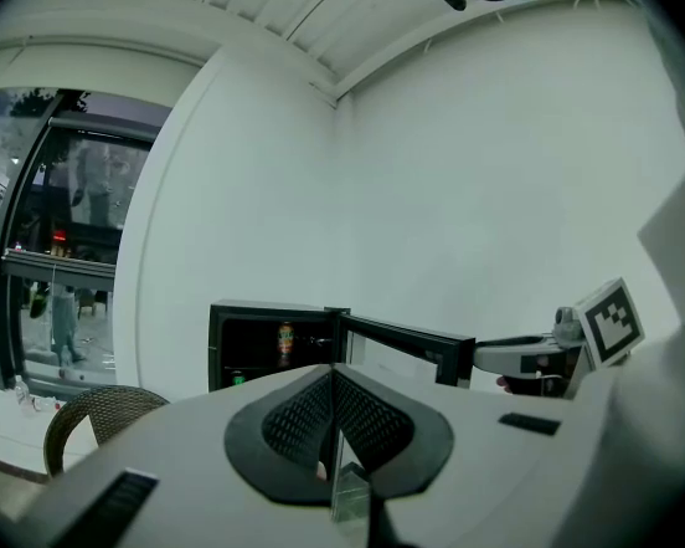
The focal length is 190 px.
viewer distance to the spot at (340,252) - 105.5 centimeters
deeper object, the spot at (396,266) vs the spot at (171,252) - the spot at (396,266)
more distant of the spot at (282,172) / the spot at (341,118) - the spot at (341,118)
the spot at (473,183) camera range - 63.4 centimeters
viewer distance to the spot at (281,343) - 62.8 centimeters
